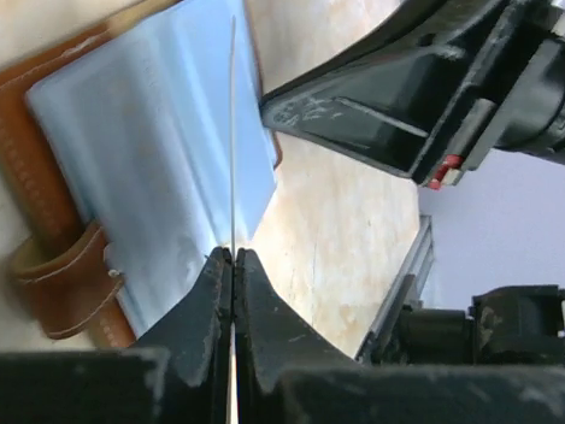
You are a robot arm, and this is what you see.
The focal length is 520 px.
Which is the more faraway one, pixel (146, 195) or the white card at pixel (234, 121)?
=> white card at pixel (234, 121)
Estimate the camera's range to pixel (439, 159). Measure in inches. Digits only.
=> 9.9
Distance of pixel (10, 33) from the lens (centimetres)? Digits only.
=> 12.8
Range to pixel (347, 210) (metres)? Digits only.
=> 0.416
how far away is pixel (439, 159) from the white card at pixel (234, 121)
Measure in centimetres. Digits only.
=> 9.9
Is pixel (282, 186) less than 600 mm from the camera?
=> yes
